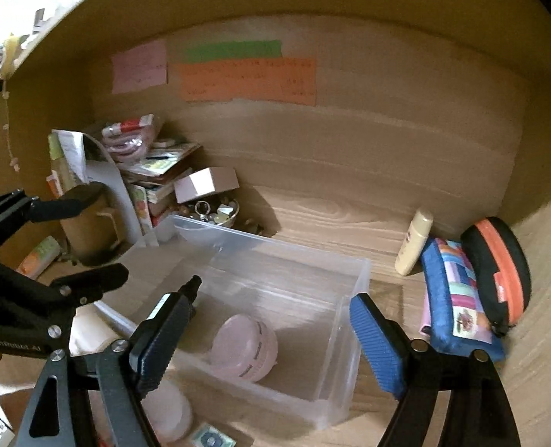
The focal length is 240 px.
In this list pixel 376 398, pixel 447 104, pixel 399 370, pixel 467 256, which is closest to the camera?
pixel 399 370

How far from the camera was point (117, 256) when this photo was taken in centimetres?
33.2

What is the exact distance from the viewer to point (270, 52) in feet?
0.850

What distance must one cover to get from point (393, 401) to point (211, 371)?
7.29 inches

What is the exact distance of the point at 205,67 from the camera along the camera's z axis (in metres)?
0.289

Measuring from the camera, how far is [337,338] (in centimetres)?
23.6

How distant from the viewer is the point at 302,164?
336mm

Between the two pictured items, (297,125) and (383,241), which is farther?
(383,241)

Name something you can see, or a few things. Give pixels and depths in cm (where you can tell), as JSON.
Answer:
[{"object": "clear plastic bin", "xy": [352, 365]}, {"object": "blue pouch", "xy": [459, 299], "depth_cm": 20.1}, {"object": "cream bottle", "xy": [412, 249], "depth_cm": 29.3}, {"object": "pink round case", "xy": [247, 347], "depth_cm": 16.7}]

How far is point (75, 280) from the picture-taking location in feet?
0.309

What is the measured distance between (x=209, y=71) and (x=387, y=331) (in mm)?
370

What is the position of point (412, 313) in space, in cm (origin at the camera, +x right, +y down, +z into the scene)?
(18.4, 11.7, 26.4)

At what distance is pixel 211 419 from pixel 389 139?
1.240 feet

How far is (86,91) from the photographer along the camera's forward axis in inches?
13.11

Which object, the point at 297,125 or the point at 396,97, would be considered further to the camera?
the point at 297,125

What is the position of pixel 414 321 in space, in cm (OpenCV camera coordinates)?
(18.2, 12.4, 25.4)

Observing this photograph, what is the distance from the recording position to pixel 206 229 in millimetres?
289

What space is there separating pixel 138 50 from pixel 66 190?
0.899 feet
